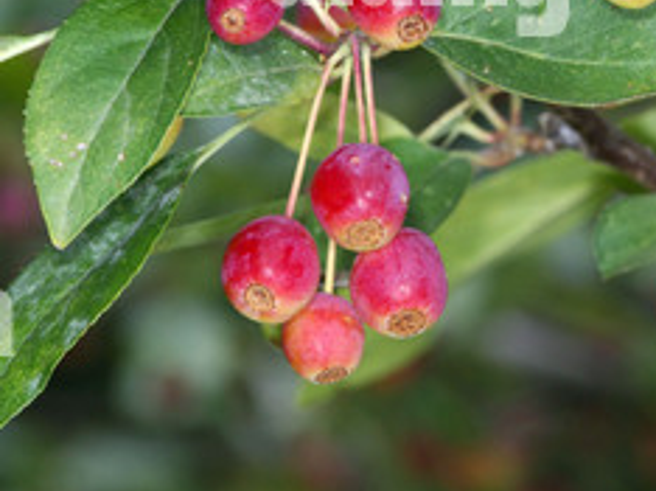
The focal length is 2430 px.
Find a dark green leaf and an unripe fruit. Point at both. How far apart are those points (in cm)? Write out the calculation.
Dark green leaf: at (110, 93), depth ≈ 26.7 cm
Unripe fruit: at (360, 194), depth ≈ 26.6 cm
Gap across the image ≈ 3.0 cm
Depth gap = 26.7 - 26.6 = 0.1 cm
Straight-line distance = √(gap across the image² + depth gap²) = √(3.0² + 0.1²) = 3.0 cm
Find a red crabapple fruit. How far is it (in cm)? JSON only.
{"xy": [402, 284], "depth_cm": 27.2}
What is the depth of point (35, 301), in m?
0.275
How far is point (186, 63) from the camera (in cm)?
26.9
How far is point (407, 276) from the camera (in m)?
0.273
